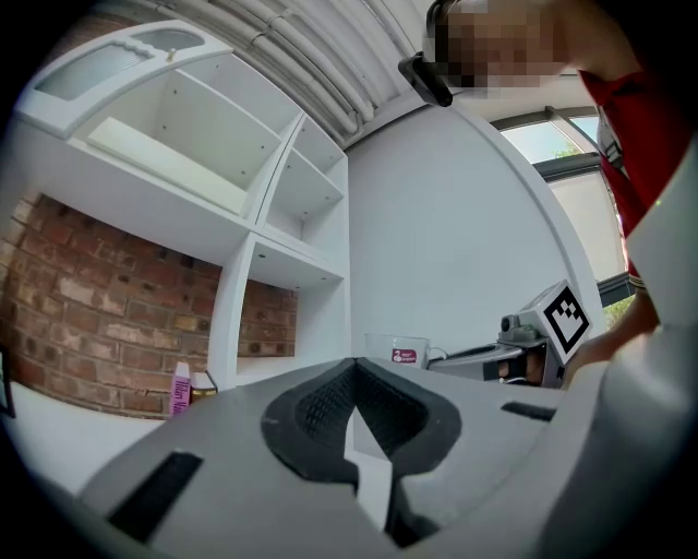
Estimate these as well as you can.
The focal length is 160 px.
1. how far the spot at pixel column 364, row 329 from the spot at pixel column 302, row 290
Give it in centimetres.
37.6 centimetres.
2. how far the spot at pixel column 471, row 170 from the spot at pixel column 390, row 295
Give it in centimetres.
79.1 centimetres.
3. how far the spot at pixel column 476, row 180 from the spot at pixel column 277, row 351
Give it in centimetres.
118.5 centimetres.
